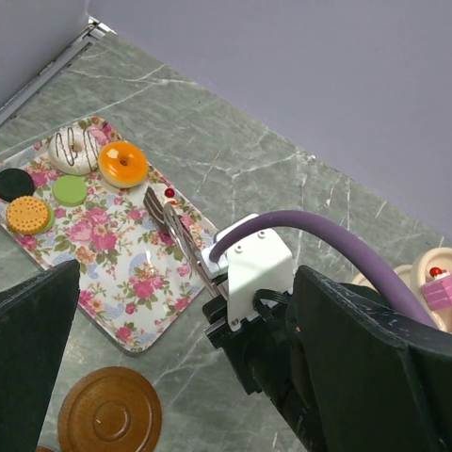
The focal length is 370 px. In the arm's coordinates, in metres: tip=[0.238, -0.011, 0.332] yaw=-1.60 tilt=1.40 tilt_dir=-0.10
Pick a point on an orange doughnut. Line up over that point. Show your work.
Orange doughnut: at (122, 162)
Going straight down, the gripper lands at: (83, 372)
Offset right in the picture ≈ 0.005 m
Offset up in the picture ≈ 0.275 m
Picture right, in the arm's axes = (cos(yaw), sin(yaw)) = (cos(-1.60), sin(-1.60)) = (-0.029, -1.000)
Picture up, in the arm's axes = (-sin(yaw), cos(yaw)) = (1.000, -0.029)
Move = offset right * picture right + offset up * picture up = 0.005 * (-0.029, -1.000) + 0.275 * (1.000, -0.029) = (0.275, -0.013) m
Target = tip + move = (0.238, -0.011) + (0.275, -0.013) = (0.513, -0.024) m
Distance to move = sqrt(0.275^2 + (-0.013)^2) = 0.275 m
Already lined up (within 0.02 m)? 0.275 >= 0.02, so no
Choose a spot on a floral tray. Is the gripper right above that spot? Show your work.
Floral tray: at (139, 282)
Going straight down, the gripper lands at: (83, 372)
Offset right in the picture ≈ 0.052 m
Offset up in the picture ≈ 0.114 m
Picture right, in the arm's axes = (cos(yaw), sin(yaw)) = (cos(-1.60), sin(-1.60)) = (-0.029, -1.000)
Picture up, in the arm's axes = (-sin(yaw), cos(yaw)) = (1.000, -0.029)
Move = offset right * picture right + offset up * picture up = 0.052 * (-0.029, -1.000) + 0.114 * (1.000, -0.029) = (0.112, -0.055) m
Target = tip + move = (0.238, -0.011) + (0.112, -0.055) = (0.350, -0.066) m
Distance to move = sqrt(0.112^2 + (-0.055)^2) = 0.125 m
Lined up (within 0.02 m)? 0.125 >= 0.02, so no
